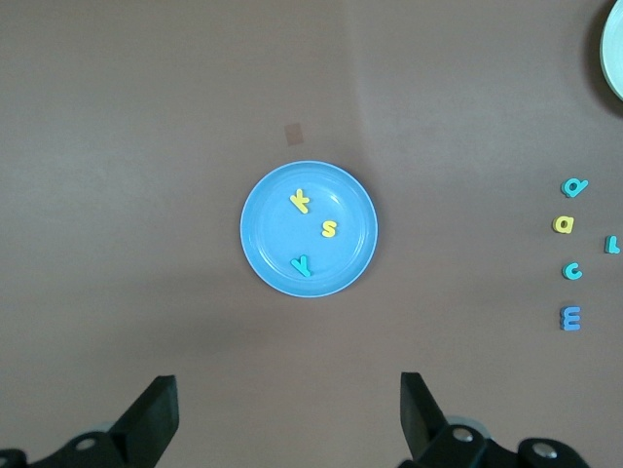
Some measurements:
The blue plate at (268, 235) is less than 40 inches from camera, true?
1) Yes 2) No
1
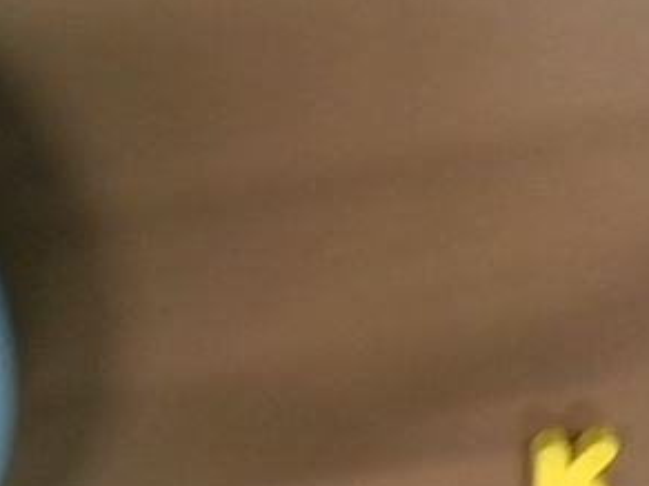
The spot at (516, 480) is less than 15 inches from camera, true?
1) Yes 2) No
1
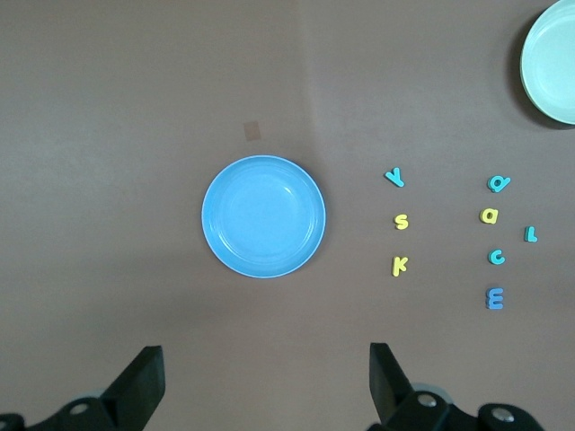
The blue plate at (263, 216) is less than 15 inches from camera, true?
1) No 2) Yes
1
